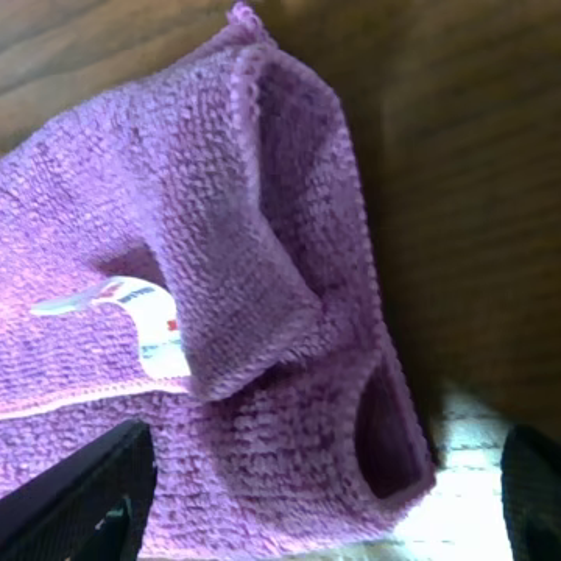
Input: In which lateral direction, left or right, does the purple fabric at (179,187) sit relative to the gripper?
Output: left
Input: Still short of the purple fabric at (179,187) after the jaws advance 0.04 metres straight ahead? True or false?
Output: false
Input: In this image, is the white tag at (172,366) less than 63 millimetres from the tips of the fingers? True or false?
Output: true
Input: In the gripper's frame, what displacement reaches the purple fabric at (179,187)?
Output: left 0.026 metres, up 0.048 metres, forward 0.016 metres
